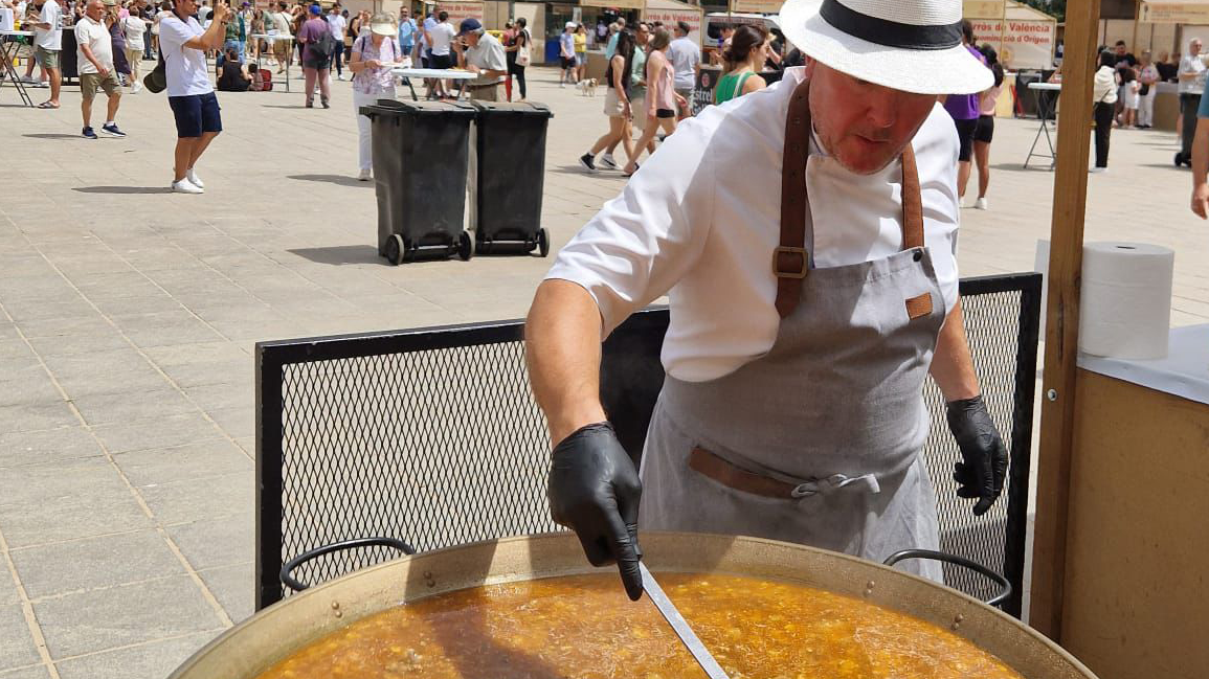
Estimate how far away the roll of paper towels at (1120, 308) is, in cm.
331.6
